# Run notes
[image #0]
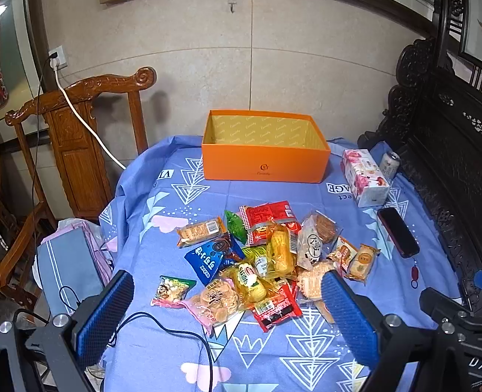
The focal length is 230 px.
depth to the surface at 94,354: 0.057 metres.
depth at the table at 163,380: 0.272 metres.
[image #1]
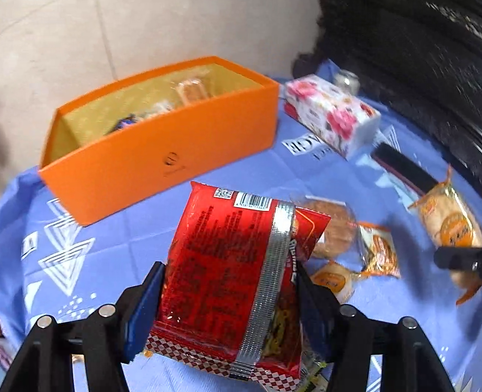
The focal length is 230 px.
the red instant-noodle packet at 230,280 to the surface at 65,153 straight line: 0.345 metres.
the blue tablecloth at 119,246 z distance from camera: 0.255 metres.
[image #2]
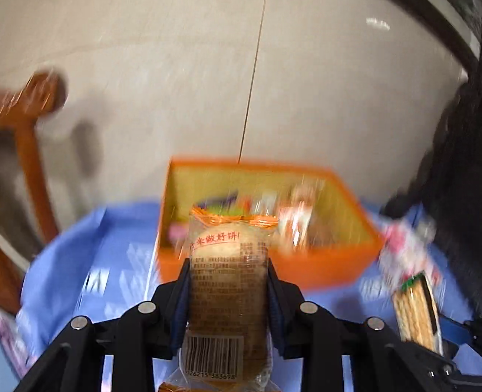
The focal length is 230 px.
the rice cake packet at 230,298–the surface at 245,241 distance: 0.029 metres.
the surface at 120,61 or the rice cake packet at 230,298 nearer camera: The rice cake packet at 230,298.
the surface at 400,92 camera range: 0.373 metres.
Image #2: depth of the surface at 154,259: 0.352 metres.
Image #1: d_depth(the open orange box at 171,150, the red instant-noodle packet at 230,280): 0.175 metres.
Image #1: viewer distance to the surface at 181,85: 0.408 metres.
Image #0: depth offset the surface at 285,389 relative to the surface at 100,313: 0.197 metres.
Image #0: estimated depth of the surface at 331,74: 0.608 metres.
